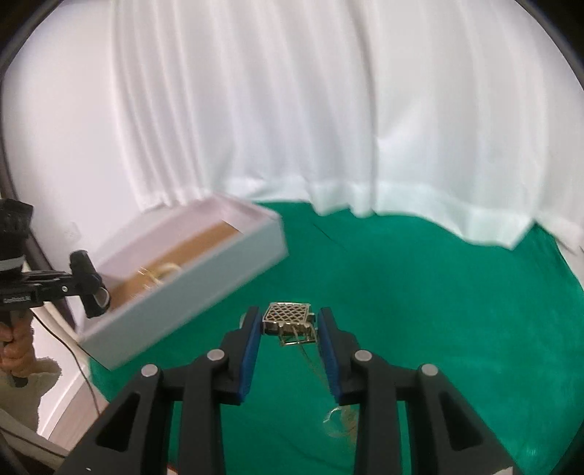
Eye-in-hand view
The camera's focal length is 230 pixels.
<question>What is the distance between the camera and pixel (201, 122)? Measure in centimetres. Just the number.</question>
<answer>62</answer>
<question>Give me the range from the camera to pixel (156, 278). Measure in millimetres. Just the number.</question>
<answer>516</answer>
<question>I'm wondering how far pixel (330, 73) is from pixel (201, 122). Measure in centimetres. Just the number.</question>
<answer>44</answer>
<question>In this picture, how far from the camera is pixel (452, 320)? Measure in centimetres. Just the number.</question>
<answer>29</answer>
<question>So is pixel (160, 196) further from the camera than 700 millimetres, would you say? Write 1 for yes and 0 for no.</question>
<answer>1</answer>
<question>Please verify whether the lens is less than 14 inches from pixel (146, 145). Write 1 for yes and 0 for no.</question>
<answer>0</answer>
